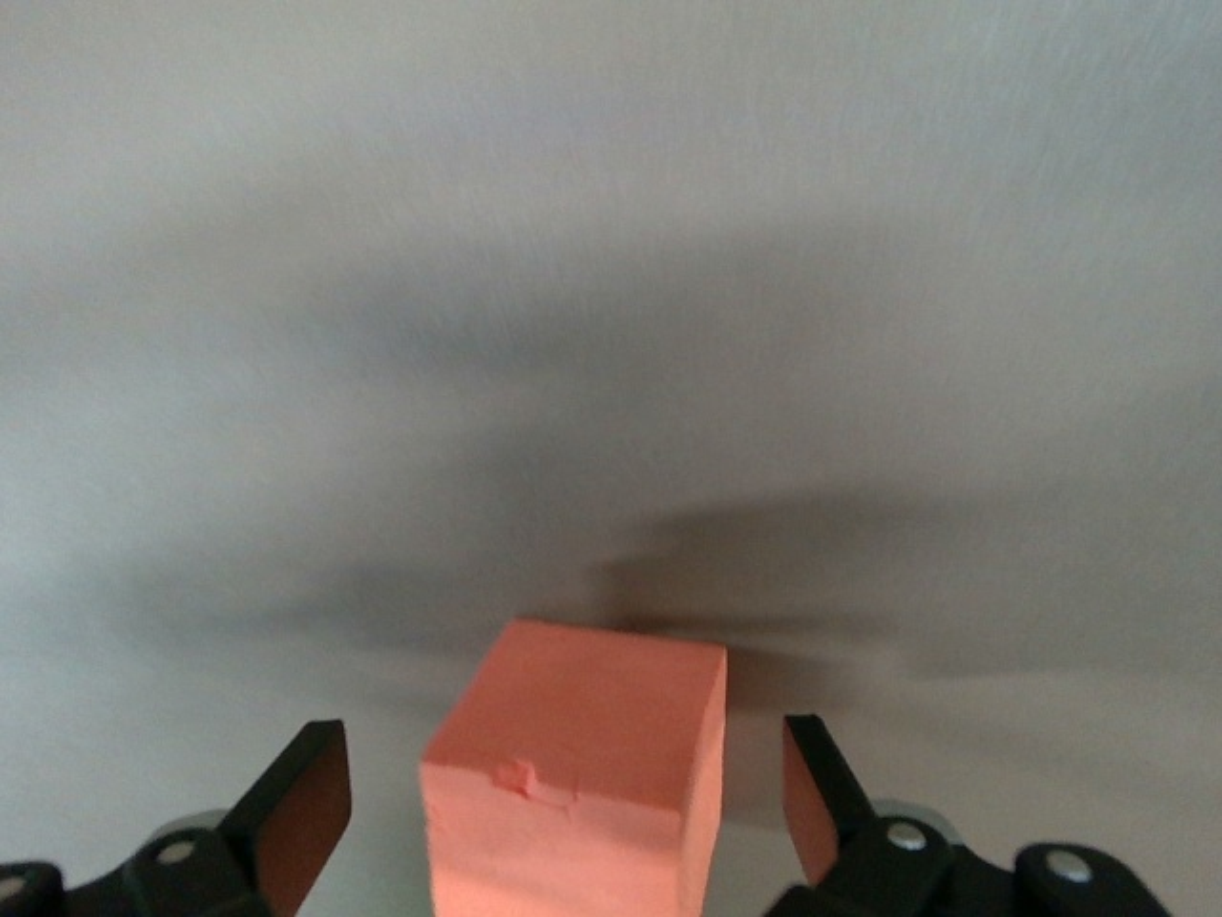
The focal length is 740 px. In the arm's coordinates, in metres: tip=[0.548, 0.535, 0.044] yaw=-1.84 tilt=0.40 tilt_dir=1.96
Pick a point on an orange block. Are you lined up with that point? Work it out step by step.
Orange block: pixel (573, 784)
Spot straight below the gripper: (567, 730)
Gap right in the picture ≈ 0.010 m
Gap up in the picture ≈ 0.006 m, ignoring height (the point only appears below the landing spot because of the viewpoint)
Picture right, in the arm's axes = (cos(yaw), sin(yaw)) = (cos(-1.84), sin(-1.84)) = (-0.266, -0.964)
Picture up, in the arm's axes = (-sin(yaw), cos(yaw)) = (0.964, -0.266)
Move = gap right · picture right + gap up · picture up = 0.010 · (-0.266, -0.964) + 0.006 · (0.964, -0.266) = (0.003, -0.011) m
Goal = tip + move = (0.548, 0.535) + (0.003, -0.011) = (0.551, 0.524) m
Distance to move = √(0.003² + (-0.011)²) = 0.011 m
Lined up (within 0.02 m)? 0.011 < 0.02, so yes
